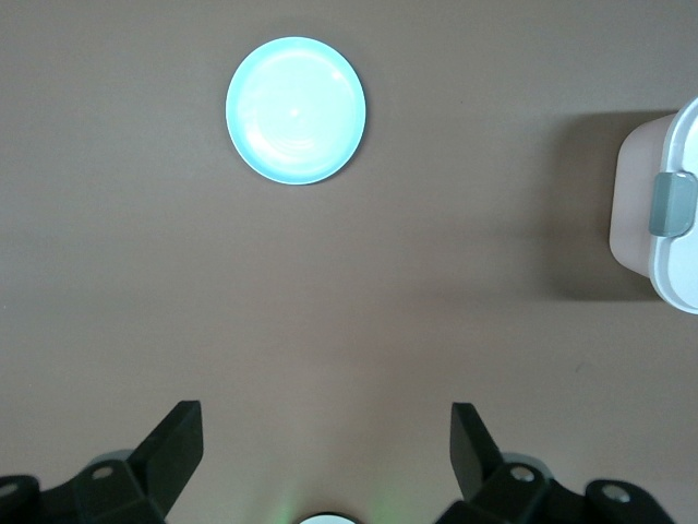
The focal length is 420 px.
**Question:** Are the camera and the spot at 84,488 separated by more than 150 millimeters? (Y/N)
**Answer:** N

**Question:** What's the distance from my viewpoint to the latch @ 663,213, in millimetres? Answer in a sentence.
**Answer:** The distance between the lens and the latch @ 663,213 is 427 millimeters.

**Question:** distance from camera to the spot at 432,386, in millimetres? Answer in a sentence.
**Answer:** Looking through the camera, the spot at 432,386 is about 642 millimeters away.

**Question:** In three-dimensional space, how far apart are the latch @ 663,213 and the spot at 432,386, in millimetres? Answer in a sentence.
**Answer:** The estimated distance from the spot at 432,386 to the latch @ 663,213 is 375 millimeters.

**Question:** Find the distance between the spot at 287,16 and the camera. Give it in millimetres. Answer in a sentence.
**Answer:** The distance from the camera to the spot at 287,16 comes out to 548 millimeters.

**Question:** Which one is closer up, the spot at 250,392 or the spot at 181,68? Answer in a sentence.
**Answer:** Of the spot at 181,68 and the spot at 250,392, the one nearer the lens is the spot at 181,68.

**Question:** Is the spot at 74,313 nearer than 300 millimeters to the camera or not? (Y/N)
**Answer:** N

